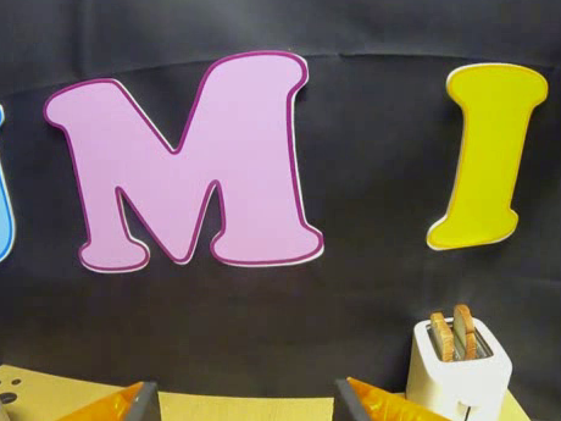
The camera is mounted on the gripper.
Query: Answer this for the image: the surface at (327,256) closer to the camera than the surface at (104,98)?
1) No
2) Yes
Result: 1
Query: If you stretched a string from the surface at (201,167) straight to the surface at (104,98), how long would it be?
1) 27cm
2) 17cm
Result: 2
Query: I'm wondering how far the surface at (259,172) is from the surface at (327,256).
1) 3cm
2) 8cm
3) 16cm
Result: 3
